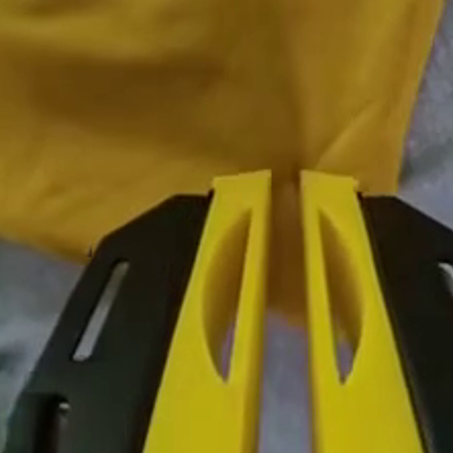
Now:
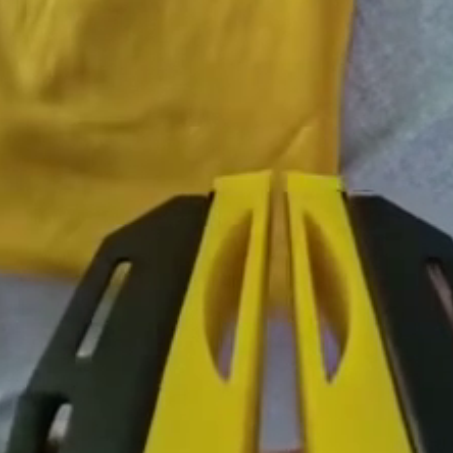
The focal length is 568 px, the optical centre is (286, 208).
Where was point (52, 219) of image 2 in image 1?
[32, 171]
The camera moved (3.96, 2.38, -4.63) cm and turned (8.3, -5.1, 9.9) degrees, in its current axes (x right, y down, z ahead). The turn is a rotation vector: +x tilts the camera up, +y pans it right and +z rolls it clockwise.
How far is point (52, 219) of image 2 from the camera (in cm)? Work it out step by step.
Same point in image 1: (32, 171)
Lens distortion: too large to triangulate
Depth by eye ~ 25.8 cm
